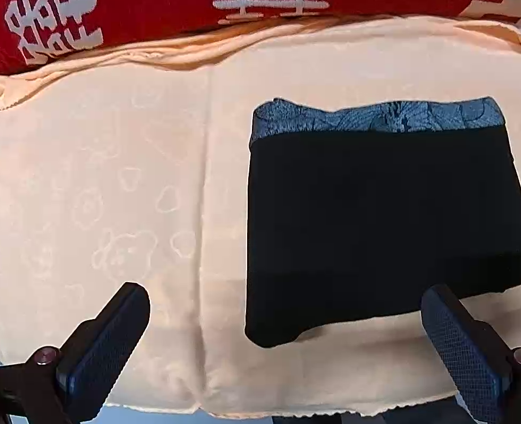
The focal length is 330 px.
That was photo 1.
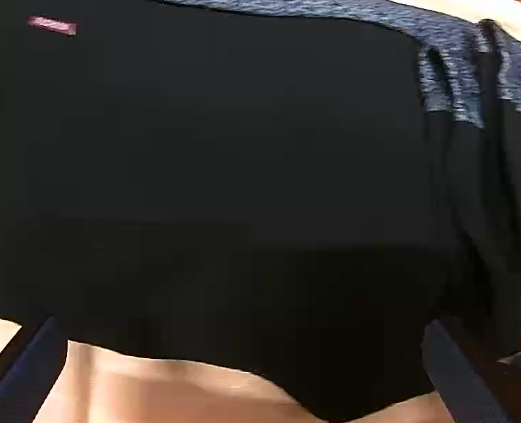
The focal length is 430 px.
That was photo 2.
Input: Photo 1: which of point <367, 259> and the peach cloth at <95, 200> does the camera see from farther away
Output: The peach cloth at <95, 200> is further away.
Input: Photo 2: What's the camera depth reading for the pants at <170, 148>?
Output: The camera is 0.205 m from the pants at <170, 148>.
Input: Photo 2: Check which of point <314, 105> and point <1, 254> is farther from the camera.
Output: Point <314, 105>.
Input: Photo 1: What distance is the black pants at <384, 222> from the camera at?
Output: Roughly 0.271 m from the viewpoint.
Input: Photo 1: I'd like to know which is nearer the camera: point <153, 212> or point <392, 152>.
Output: Going with point <392, 152>.
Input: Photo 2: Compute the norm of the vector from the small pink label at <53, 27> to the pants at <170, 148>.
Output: That's roughly 0.095 m.
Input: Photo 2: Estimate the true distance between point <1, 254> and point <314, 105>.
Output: It's about 0.169 m.
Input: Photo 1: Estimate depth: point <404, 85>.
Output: Looks like 0.385 m.
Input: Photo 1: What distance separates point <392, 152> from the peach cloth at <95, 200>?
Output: My estimate is 0.361 m.
